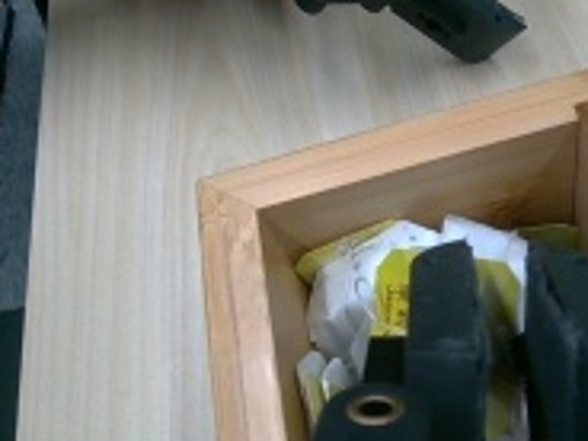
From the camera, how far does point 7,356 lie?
0.33 metres

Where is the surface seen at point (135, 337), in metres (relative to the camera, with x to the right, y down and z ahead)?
(-0.047, 0.036, 0.226)

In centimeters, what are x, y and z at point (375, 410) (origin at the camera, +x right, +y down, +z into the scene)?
(0.9, 2.0, 7.1)

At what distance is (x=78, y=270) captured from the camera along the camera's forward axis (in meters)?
0.25

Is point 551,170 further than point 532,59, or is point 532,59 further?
point 532,59

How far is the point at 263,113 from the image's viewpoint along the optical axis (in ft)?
0.85

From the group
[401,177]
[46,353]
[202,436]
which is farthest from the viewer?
[46,353]

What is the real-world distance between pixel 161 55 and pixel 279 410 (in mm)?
202

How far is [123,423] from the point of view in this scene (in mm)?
212

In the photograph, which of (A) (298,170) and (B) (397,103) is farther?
(B) (397,103)

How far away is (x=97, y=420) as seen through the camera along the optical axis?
0.22 metres

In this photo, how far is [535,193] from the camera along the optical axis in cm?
14.7

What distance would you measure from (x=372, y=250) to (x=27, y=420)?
13.2 cm

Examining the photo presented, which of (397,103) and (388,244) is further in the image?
(397,103)

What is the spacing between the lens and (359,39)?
265 millimetres

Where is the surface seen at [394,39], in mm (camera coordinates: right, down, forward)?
(38, -67, 259)

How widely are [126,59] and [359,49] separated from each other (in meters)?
0.10

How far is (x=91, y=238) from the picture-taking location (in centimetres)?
25.3

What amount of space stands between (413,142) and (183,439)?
0.378ft

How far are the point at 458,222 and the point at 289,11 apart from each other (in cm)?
16.6

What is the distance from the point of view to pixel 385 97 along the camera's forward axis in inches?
9.71

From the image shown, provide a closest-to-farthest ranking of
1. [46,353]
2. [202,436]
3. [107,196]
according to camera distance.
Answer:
[202,436] → [46,353] → [107,196]

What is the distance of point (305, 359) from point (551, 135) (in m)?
0.07
